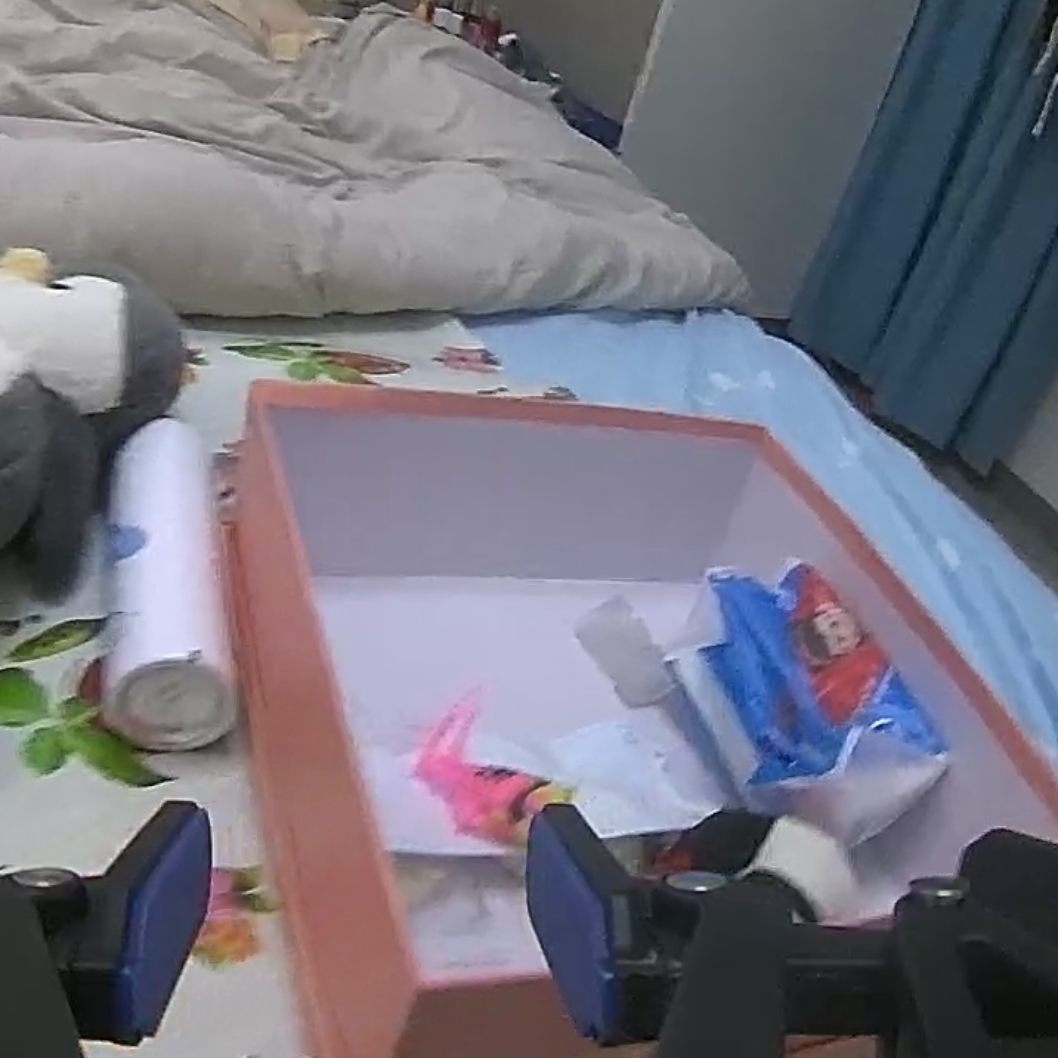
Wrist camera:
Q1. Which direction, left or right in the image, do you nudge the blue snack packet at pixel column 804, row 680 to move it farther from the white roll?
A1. Right.

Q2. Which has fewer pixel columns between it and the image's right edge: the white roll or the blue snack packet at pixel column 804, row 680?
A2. The blue snack packet.

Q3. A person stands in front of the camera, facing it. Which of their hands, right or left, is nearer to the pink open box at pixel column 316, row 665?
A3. Right.

